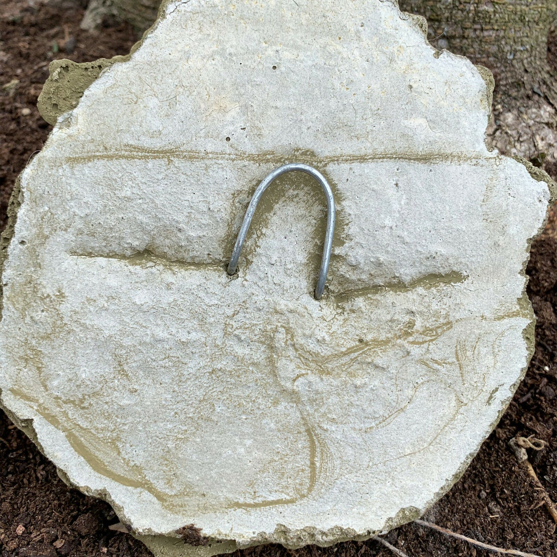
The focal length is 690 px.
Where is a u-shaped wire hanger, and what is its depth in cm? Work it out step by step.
Position in the image: (329, 219)
Edges: (286, 165), (316, 298)
Size in the image = sqrt((316 - 286)^2 + (298 - 165)^2) = 136 px
Physical size ≈ 5.6 cm
Depth = focal length * physical size / size in the image = 690 * 5.6 / 136 = 28.4 cm
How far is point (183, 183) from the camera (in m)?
0.282
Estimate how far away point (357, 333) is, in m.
0.295
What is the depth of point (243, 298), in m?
0.289
